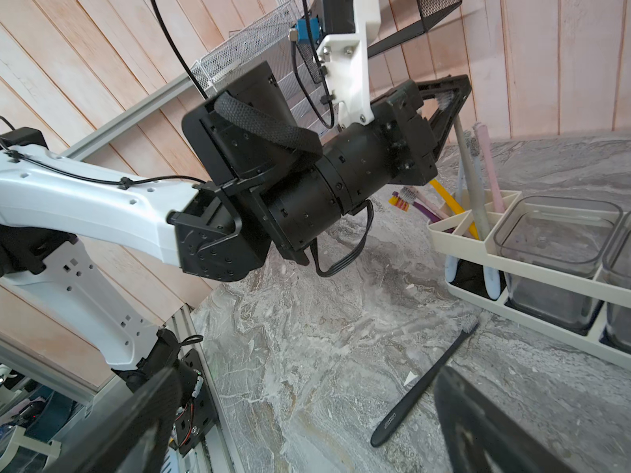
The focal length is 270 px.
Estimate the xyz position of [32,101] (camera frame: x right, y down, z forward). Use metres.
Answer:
(-0.602, -0.268, 0.540)

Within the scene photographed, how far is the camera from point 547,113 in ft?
1.703

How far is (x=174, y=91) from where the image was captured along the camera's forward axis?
64.4 centimetres

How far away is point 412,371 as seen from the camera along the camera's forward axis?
33.9cm

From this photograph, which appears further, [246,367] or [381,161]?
[246,367]

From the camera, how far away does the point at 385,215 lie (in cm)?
59.1

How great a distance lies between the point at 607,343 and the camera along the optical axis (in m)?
0.262

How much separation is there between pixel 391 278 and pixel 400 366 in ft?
0.466

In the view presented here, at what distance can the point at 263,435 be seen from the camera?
0.378m

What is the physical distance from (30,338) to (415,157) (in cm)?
87.2

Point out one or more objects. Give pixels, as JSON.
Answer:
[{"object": "toothbrushes", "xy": [491, 167]}]

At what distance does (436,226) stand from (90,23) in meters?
0.803

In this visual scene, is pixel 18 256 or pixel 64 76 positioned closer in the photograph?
pixel 18 256

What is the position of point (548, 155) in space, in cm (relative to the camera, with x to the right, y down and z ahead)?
(40.5, -13.2, 46.9)

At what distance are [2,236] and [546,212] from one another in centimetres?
55.1

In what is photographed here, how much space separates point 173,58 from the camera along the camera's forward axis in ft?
2.138

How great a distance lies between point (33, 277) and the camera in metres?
0.289

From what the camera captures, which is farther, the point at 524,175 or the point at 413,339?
the point at 524,175
